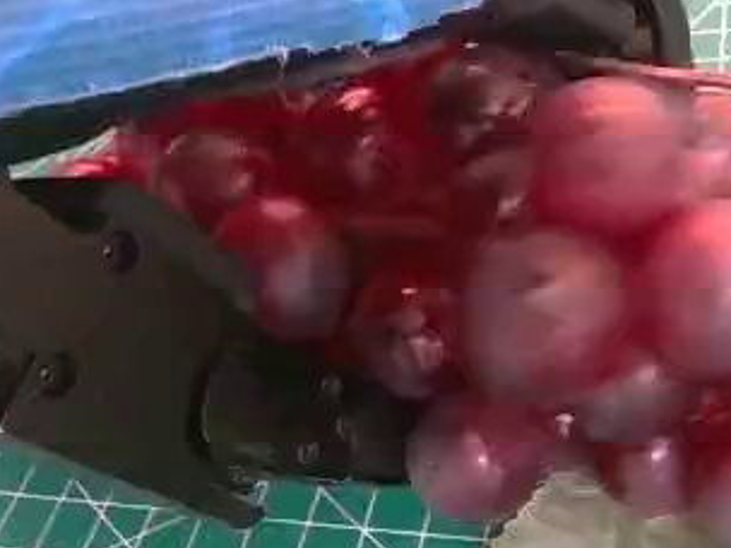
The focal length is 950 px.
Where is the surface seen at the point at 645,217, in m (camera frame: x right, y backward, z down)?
(0.029, -0.095, -0.006)

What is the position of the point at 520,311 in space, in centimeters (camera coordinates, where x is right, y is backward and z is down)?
(1.6, -9.5, 0.4)

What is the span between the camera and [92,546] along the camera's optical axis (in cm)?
16.3

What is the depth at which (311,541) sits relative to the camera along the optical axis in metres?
0.15

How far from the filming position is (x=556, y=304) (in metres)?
0.09

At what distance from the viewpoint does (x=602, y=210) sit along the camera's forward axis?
0.10 metres

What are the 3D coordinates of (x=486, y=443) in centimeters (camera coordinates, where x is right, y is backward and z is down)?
(1.3, -10.0, 1.8)

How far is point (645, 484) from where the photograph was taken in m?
0.10

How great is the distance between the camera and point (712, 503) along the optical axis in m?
0.10

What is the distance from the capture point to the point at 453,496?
0.330 feet

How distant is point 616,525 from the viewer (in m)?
0.12

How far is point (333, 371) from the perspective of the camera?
0.335 feet
